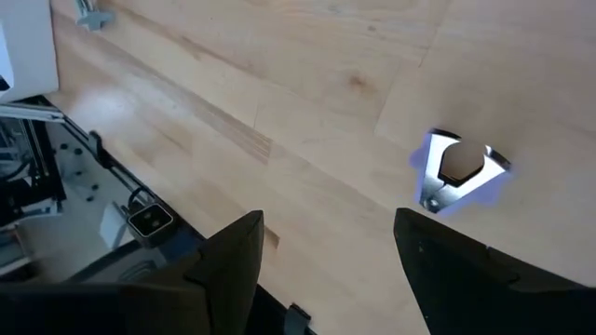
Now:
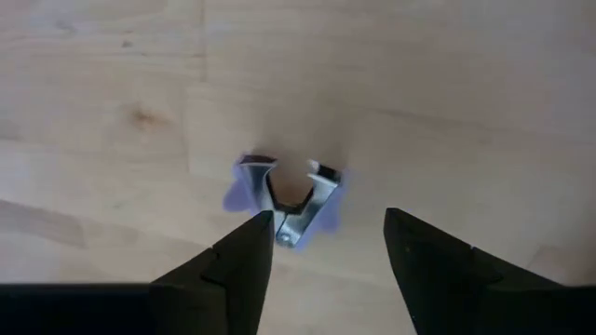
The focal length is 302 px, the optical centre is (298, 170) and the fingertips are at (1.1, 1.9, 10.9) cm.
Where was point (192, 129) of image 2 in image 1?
[392, 100]
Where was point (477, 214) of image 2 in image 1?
out of view
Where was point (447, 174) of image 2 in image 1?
out of view
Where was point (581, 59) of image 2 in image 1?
out of view
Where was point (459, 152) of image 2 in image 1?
out of view
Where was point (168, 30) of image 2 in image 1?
[408, 24]
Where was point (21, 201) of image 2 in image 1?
[241, 118]
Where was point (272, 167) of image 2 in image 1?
[455, 142]
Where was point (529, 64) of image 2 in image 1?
out of view
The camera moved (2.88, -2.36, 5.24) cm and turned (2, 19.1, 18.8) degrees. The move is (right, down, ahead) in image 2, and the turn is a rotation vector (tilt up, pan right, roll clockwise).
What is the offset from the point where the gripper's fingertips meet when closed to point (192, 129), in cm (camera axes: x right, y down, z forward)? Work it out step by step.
Same point in image 1: (392, 100)
Lens distortion: small
With the camera's turn undone = (392, 100) rotated by (-2, -19.1, -18.8) degrees = (265, 104)
Parallax in x = 265 - 192 = 73 px
Pixels from centre = 265 - 298 = -33 px
Depth = (focal length · move right - pixels from centre · move ahead) / parallax = (302 · 2.88 - (-33) · 5.24) / 73 = (869.76 - (-172.92)) / 73 = 1042.68 / 73 = 14.3 cm
Right of the camera = (x - centre x) · depth / focal length = (192 - 298) · 14.3 / 302 = -5.0 cm
Down from the camera = (y - centre y) · depth / focal length = (129 - 170) · 14.3 / 302 = -1.9 cm
From the fingertips = (right, down, depth) - fingertips = (-5.0, -1.9, 14.3) - (1.1, 1.9, 10.9) = (-6.1, -3.8, 3.4) cm
Would closing now pinch that exact spot? no
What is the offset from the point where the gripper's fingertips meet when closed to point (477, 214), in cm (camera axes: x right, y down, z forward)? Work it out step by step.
Same point in image 1: out of view, so can't triangulate
Estimated depth ≈ 13.0 cm
Right of the camera = (x - centre x) · depth / focal length = (477 - 298) · 13.0 / 302 = 7.7 cm
Down from the camera = (y - centre y) · depth / focal length = (214 - 170) · 13.0 / 302 = 1.9 cm
From the fingertips = (right, down, depth) - fingertips = (7.7, 1.9, 13.0) - (1.1, 1.9, 10.9) = (6.6, 0.0, 2.1) cm
Would closing now pinch that exact spot? no
